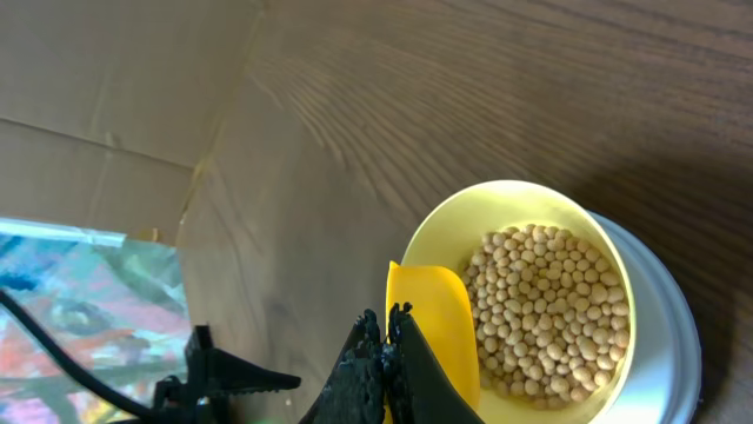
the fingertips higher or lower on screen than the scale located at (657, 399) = higher
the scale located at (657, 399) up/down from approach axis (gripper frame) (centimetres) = 7 down
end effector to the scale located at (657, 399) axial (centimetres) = 4
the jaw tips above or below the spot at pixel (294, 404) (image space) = above
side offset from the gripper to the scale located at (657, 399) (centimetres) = 12 to the right
